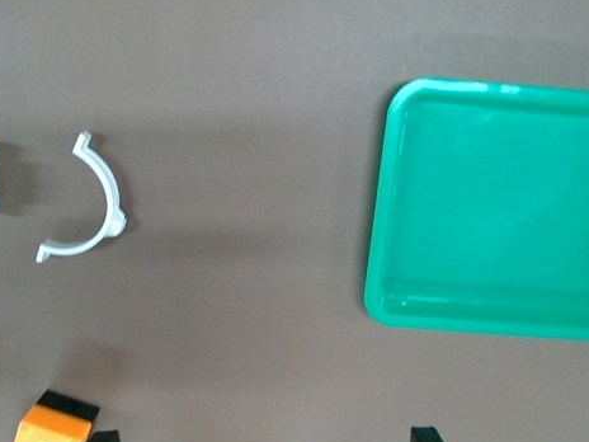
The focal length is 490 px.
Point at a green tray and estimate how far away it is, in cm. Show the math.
Location: (537, 206)
Endpoints: (525, 334), (546, 88)
Size in the image = sqrt((546 - 525)^2 + (334 - 88)^2) = 247 px
Physical size ≈ 26.3 cm
Depth = focal length * physical size / size in the image = 490 * 26.3 / 247 = 52.2 cm
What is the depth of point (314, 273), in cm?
55.7
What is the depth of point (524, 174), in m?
0.519
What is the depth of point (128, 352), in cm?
59.1
